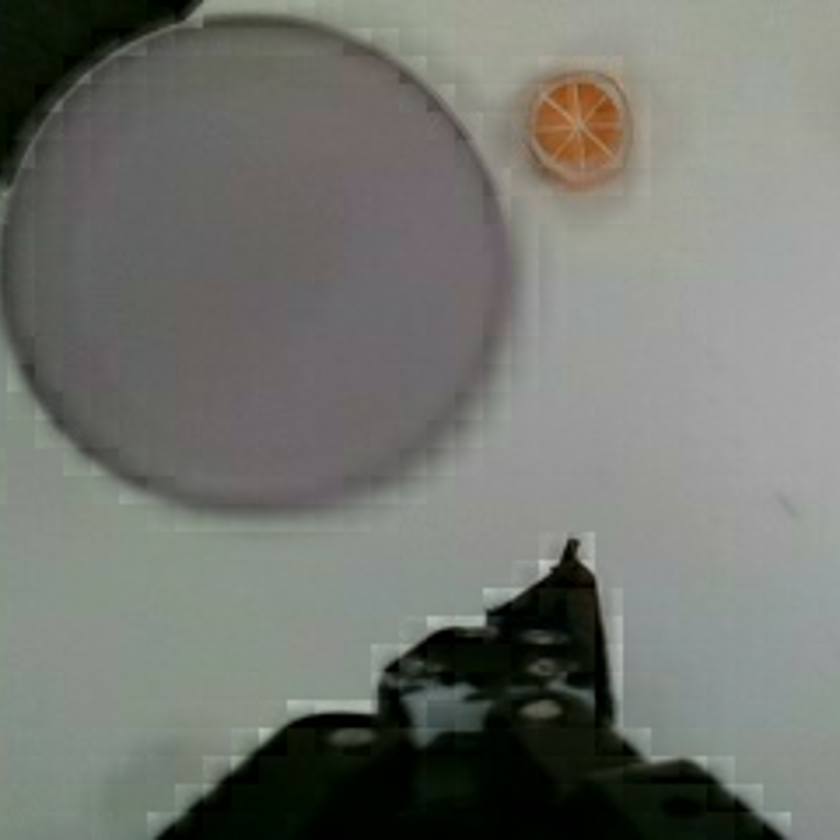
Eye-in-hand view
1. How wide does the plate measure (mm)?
243 mm
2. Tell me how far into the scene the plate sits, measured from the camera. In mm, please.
524 mm
